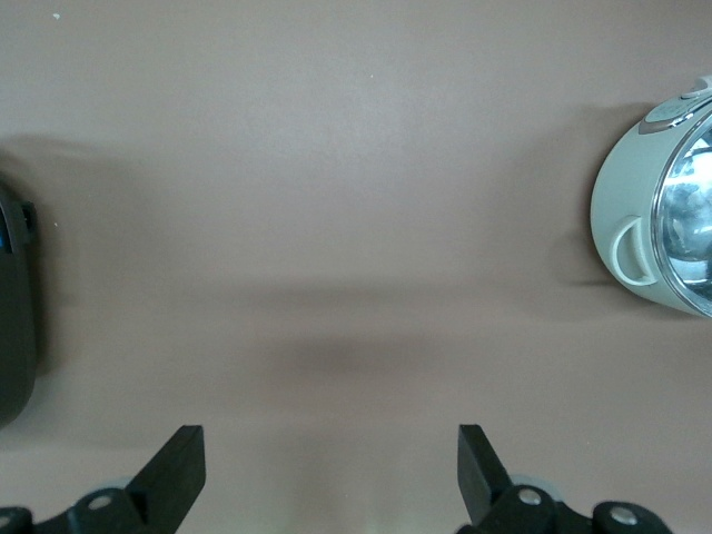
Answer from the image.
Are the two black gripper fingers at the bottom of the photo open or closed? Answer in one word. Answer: Open
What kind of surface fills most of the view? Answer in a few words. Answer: A plain, smooth, greyish-beige surface
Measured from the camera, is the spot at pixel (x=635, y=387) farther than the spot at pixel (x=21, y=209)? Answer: yes
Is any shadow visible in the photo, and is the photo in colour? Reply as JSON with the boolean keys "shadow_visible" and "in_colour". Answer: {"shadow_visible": true, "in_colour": true}
